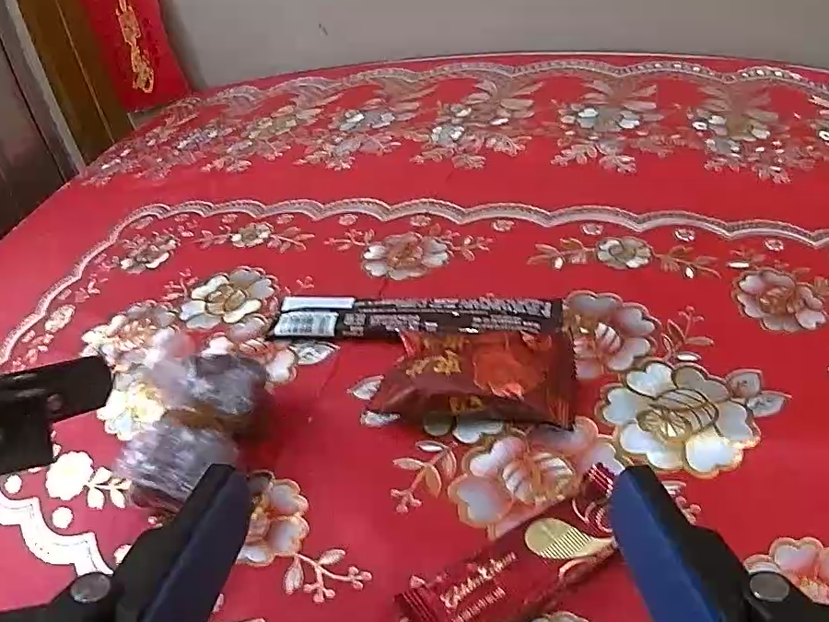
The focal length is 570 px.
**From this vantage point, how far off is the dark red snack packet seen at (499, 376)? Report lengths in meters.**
0.211 meters

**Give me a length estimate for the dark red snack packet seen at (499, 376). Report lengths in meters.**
0.074 meters

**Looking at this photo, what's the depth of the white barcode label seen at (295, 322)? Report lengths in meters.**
0.278 meters

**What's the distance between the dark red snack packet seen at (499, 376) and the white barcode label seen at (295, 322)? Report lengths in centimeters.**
11.7 centimeters

